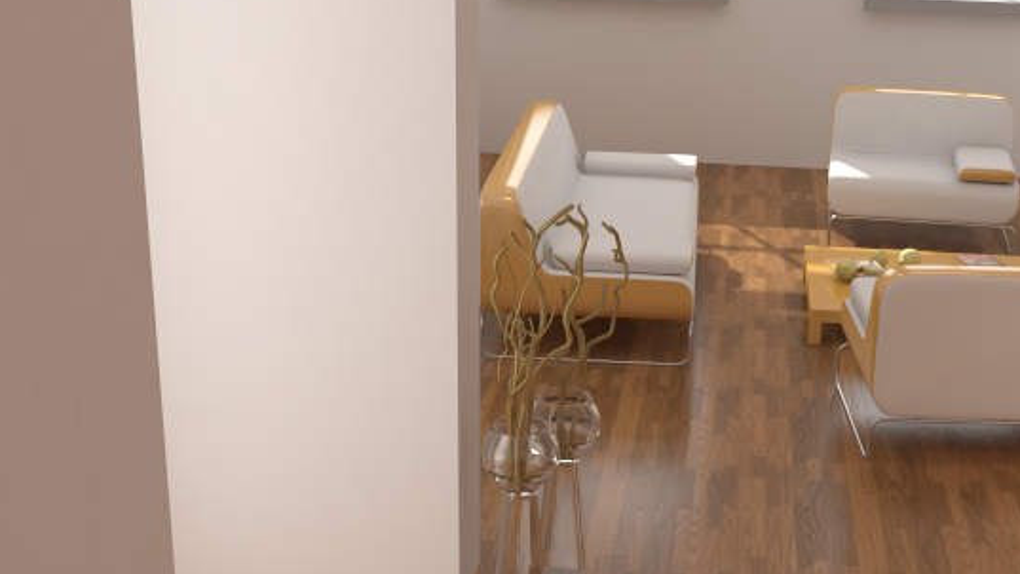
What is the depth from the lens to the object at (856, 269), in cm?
717.8
